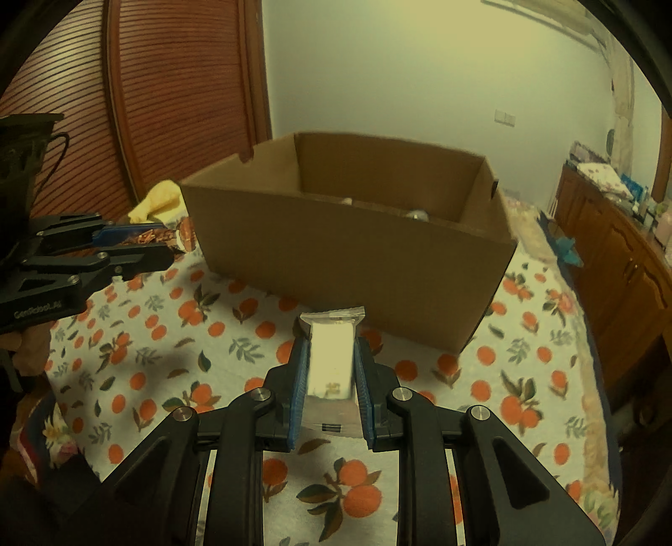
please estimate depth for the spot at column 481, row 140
Estimated at 150.2 cm.
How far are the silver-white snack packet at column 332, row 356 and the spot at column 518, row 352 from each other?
About 20.7 cm apart.
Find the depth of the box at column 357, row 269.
Maybe 19.3 cm.
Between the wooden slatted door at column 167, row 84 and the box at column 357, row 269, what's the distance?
They're about 101.0 cm apart.
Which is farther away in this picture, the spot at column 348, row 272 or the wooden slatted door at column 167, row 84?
The wooden slatted door at column 167, row 84 is further.
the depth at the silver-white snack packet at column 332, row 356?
Maybe 11.2 cm.
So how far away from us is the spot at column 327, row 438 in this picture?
About 16.1 cm.
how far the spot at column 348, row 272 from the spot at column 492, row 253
It comes to 10.7 cm.
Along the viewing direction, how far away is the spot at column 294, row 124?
Close to 196.9 cm.
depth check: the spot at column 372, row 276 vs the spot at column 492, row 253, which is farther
The farther one is the spot at column 372, row 276.
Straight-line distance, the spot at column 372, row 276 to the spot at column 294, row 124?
roughly 225.7 cm
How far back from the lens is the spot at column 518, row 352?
Estimated at 19.7 cm.
